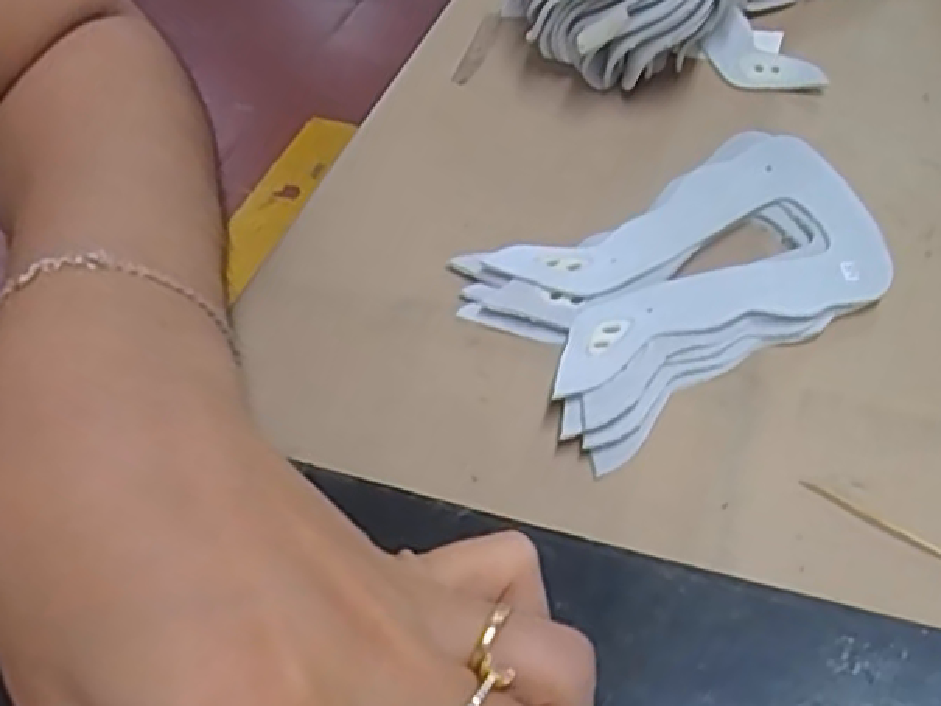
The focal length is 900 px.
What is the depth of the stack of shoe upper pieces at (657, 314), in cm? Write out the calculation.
Opposite edges: (551, 401), (860, 200)
True size ~ 12.4 cm
Size in the image = sqrt((860 - 551)**2 + (401 - 200)**2) = 369 px
Depth = focal length * true size / size in the image = 900 * 12.4 / 369 = 30.2 cm
